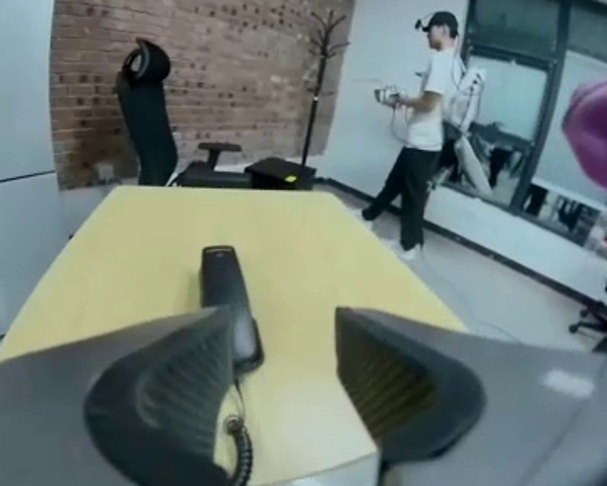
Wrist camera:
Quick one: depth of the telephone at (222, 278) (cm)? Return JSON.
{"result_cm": 28.3}
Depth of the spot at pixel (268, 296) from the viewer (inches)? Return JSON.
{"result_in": 13.5}
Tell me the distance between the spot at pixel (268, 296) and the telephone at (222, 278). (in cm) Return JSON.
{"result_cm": 8.2}
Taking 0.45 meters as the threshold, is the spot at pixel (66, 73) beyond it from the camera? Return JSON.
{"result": true}
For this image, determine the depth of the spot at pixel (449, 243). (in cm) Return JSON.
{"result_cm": 232.3}
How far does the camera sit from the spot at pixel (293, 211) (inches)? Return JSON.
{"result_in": 23.3}
